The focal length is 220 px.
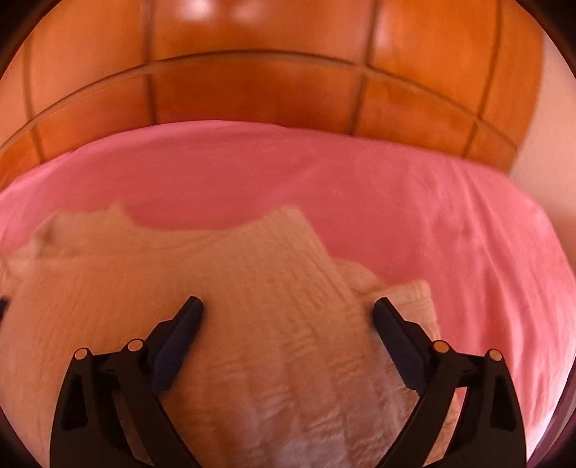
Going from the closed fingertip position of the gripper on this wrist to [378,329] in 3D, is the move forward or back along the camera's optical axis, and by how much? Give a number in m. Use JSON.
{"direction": "back", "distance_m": 0.026}

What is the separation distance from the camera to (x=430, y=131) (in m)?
0.36

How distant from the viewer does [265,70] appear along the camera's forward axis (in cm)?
27.8

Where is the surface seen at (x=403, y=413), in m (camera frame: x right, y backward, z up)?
(0.059, -0.075, -0.087)

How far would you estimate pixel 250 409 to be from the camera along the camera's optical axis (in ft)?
0.25

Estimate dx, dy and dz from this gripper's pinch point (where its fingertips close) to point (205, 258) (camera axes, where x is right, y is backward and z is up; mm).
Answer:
(-52, -1, 27)

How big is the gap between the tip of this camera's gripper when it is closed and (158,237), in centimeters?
10.2

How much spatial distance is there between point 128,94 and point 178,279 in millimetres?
391

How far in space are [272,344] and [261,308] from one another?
21mm

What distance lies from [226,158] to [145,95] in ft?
0.86

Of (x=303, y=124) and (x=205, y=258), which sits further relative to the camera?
(x=303, y=124)

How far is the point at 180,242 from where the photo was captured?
138 mm

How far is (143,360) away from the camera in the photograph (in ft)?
0.20

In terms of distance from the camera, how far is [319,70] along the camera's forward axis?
283mm

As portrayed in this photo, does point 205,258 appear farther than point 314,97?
No

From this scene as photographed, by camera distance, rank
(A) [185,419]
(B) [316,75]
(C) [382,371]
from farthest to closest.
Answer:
1. (B) [316,75]
2. (C) [382,371]
3. (A) [185,419]

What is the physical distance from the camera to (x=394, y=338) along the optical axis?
8.6 centimetres

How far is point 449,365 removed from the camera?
0.175ft

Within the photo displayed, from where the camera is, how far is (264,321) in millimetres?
107

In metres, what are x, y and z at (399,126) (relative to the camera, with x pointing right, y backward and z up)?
(0.223, -0.360, 0.232)

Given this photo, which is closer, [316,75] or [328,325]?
[328,325]

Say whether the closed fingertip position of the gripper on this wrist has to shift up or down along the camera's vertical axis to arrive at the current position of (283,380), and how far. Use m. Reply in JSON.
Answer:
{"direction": "down", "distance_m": 0.027}

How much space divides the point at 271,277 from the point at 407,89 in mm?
427

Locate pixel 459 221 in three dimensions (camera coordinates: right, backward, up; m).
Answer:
(0.201, -0.201, 0.024)

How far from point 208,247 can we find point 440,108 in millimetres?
507

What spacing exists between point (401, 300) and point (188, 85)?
16.17 inches

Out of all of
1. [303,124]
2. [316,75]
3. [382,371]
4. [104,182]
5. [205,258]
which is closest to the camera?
[382,371]
